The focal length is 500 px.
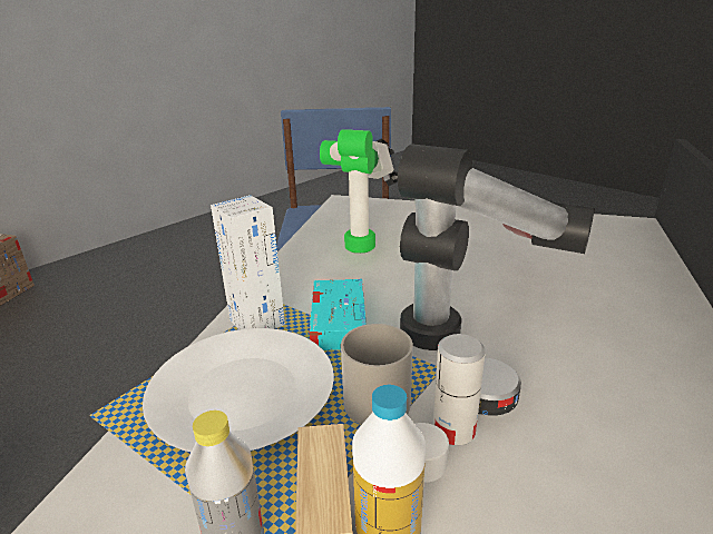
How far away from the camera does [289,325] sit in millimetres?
851

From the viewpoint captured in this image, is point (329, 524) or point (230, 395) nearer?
point (329, 524)

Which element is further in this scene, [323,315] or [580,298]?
[580,298]

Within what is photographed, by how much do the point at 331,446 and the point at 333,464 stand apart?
0.024m

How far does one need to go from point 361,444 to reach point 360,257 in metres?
0.657

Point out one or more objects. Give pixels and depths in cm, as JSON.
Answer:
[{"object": "mug", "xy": [369, 377], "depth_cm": 60.5}, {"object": "box", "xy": [335, 312], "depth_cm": 81.7}, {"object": "bottle", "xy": [389, 467], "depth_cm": 42.7}, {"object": "can", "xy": [458, 387], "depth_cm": 56.7}]

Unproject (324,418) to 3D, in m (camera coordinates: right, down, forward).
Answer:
(-0.041, 0.199, 0.657)

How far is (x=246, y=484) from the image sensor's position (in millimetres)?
457

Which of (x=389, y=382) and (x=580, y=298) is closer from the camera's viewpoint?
(x=389, y=382)

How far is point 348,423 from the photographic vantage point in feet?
2.128

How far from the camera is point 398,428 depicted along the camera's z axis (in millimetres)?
429

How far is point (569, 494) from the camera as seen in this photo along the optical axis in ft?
1.804

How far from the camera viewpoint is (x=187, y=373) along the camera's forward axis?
2.395 ft

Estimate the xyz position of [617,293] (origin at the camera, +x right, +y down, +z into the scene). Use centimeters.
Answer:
(47.8, 4.8, 92.1)

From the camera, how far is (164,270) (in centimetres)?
260.5

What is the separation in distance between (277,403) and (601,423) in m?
0.419

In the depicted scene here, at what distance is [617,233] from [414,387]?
72.9 cm

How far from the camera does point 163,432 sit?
0.616 m
